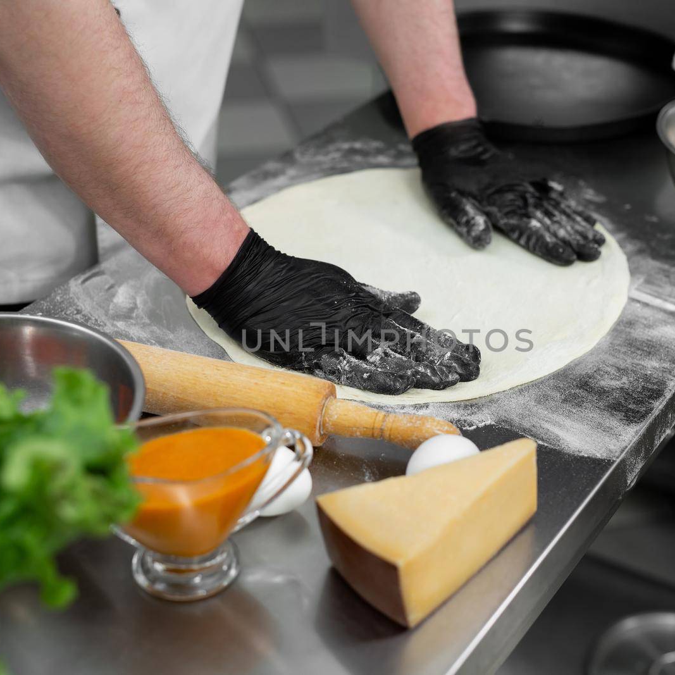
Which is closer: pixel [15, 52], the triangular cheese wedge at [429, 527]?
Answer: The triangular cheese wedge at [429, 527]
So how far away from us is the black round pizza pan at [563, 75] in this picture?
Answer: 1490 millimeters
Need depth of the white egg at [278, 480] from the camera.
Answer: 844 millimeters
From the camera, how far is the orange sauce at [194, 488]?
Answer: 775 millimeters
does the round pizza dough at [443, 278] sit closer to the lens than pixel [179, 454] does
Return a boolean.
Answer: False
